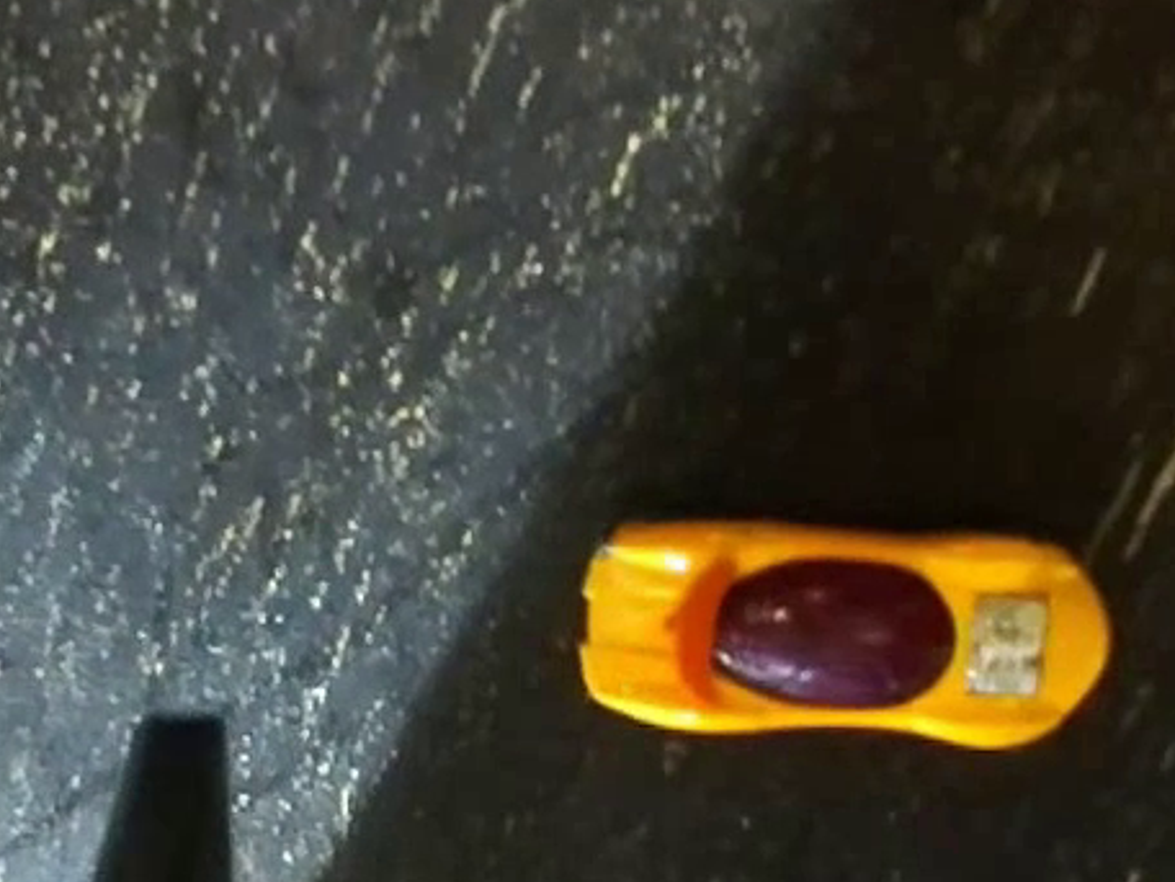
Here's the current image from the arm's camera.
Cutting the print down the middle and keeping only the right piece, would you still have most of the car?
yes
If you stood opposite the camera facing the lens, which side is the car on, left or right?
left
